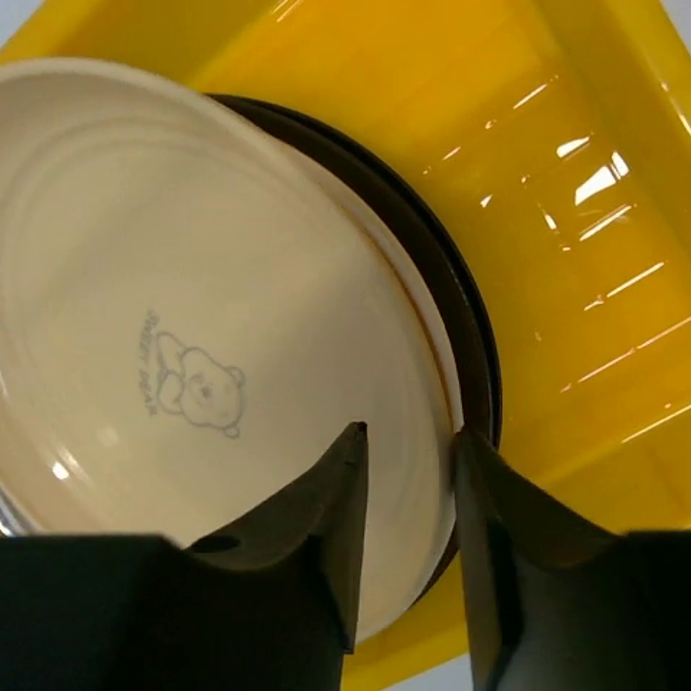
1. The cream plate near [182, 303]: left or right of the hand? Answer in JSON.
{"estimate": "left"}
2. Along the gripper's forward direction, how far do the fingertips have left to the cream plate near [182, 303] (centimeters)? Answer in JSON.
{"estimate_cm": 3.5}
